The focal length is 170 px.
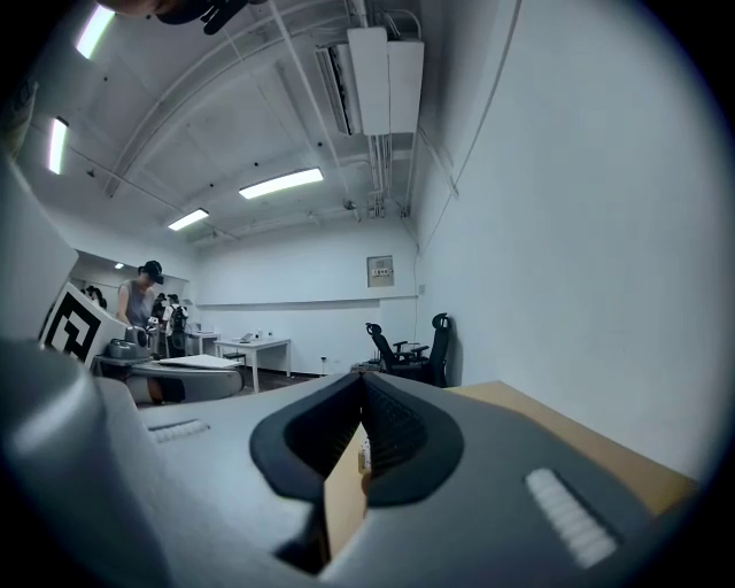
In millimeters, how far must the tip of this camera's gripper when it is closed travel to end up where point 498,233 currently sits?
1001

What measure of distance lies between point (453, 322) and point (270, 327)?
10.090 ft

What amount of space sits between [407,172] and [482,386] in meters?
2.508

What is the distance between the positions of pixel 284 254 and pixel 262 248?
566 millimetres

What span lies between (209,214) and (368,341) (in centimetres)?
380.5

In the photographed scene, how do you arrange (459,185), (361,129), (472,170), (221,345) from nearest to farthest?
1. (472,170)
2. (459,185)
3. (361,129)
4. (221,345)

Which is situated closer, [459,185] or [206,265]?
[459,185]

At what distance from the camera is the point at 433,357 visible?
1504 millimetres

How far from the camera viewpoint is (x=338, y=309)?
290.3 cm

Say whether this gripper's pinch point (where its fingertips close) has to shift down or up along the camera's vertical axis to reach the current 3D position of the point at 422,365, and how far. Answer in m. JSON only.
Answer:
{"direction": "down", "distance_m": 0.612}

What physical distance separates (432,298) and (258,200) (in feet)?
10.260

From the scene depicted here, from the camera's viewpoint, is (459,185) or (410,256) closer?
(459,185)

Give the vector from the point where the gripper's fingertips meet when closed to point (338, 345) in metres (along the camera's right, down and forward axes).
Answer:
(-0.448, 0.934, 2.717)

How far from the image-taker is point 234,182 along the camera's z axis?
205.4 cm

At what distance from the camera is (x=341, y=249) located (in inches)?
115.88

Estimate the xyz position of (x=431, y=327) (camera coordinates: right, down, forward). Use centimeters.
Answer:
(82.8, 51.6, 206.3)

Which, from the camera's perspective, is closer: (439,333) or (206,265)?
(439,333)

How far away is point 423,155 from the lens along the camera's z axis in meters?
1.662

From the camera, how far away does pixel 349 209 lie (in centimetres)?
240.2

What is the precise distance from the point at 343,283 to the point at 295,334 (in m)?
1.294

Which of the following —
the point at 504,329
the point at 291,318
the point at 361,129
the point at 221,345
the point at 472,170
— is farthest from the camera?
the point at 291,318

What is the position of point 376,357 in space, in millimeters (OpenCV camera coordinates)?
(177, 1147, 2674)

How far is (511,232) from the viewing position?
646mm

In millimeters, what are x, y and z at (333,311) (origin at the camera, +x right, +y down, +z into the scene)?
(-538, 428, 2908)

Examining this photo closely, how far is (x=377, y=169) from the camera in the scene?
1.969 meters

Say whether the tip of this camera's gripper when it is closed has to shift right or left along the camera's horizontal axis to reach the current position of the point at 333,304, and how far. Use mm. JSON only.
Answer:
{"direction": "left", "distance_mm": 532}

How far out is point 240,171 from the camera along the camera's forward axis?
1914 millimetres
